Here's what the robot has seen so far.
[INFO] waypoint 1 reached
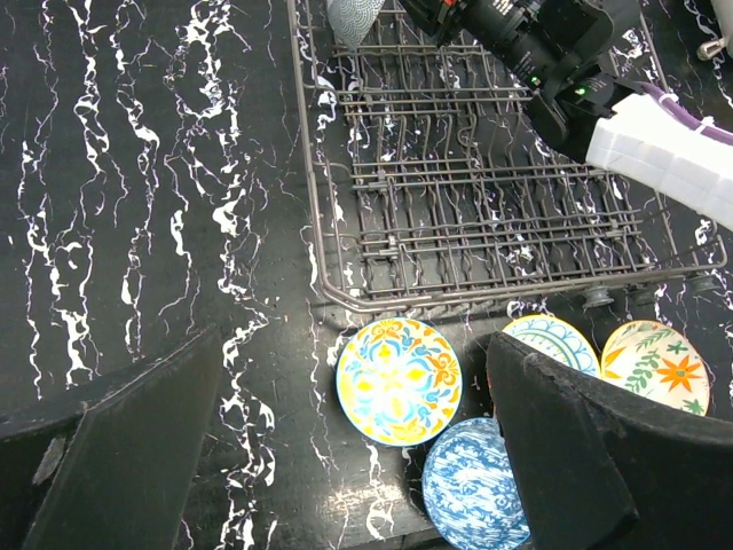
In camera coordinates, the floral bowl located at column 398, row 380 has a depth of 47.0cm.
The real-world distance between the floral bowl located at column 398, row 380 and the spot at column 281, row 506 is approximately 16.8cm.
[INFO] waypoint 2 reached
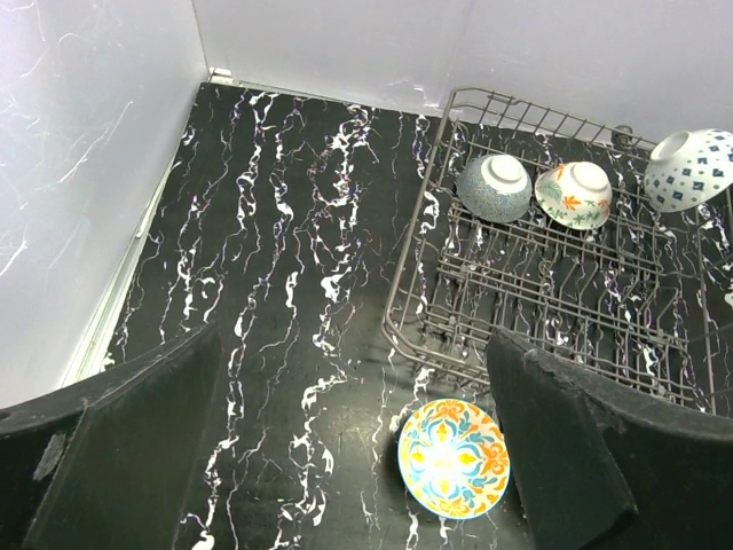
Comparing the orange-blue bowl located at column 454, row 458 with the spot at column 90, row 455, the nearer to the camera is the spot at column 90, row 455.
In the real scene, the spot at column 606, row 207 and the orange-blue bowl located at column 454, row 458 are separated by 43.0cm, point to point.
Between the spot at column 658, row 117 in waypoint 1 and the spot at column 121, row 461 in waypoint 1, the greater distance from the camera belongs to the spot at column 658, row 117 in waypoint 1.
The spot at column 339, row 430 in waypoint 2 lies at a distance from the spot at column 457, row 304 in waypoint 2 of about 22.9cm.
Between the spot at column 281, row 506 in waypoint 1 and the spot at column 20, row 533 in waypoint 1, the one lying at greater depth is the spot at column 281, row 506 in waypoint 1.
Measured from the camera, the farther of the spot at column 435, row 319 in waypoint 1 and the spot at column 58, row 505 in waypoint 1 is the spot at column 435, row 319 in waypoint 1.
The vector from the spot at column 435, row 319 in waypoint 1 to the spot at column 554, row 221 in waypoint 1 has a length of 20.3cm.
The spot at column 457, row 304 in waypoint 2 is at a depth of 61.1cm.
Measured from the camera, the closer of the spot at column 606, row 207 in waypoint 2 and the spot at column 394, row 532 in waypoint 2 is the spot at column 394, row 532 in waypoint 2.
